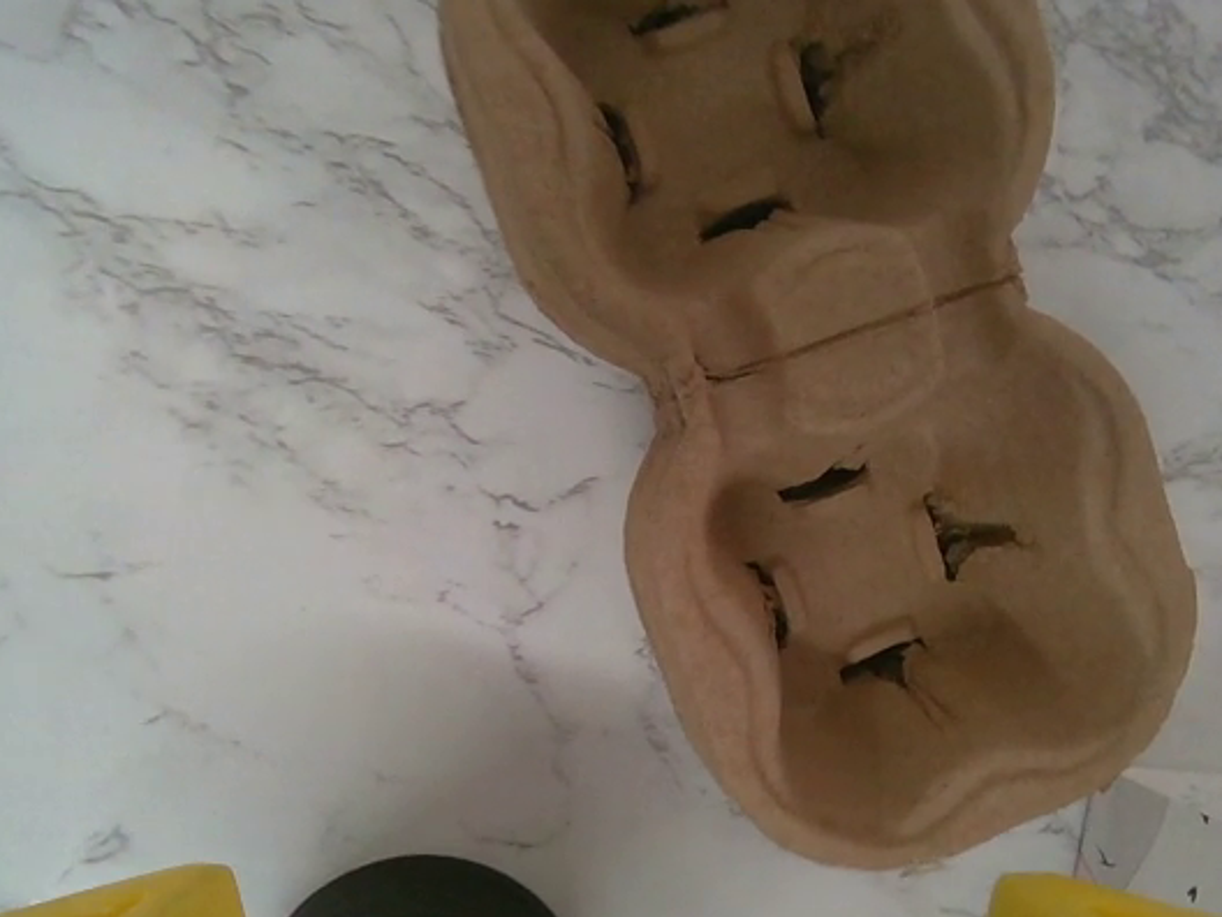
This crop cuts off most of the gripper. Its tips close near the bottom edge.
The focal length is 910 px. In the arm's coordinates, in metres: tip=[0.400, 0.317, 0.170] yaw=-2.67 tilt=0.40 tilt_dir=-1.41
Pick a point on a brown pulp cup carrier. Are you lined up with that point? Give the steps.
Brown pulp cup carrier: at (913, 580)
Going straight down, the gripper lands at: (544, 671)
Offset right in the image ≈ 0.087 m
Offset up in the image ≈ 0.026 m
Image right, in the arm's axes = (cos(yaw), sin(yaw)) = (cos(-2.67), sin(-2.67)) = (-0.891, -0.454)
Image up, in the arm's axes = (-sin(yaw), cos(yaw)) = (0.454, -0.891)
Move = offset right × image right + offset up × image up = 0.087 × (-0.891, -0.454) + 0.026 × (0.454, -0.891) = (-0.066, -0.063) m
New position = tip + move = (0.400, 0.317) + (-0.066, -0.063) = (0.334, 0.254) m
Length of the move = √((-0.066)² + (-0.063)²) = 0.091 m
Lined up (within 0.02 m)? 0.091 ≥ 0.02, so no
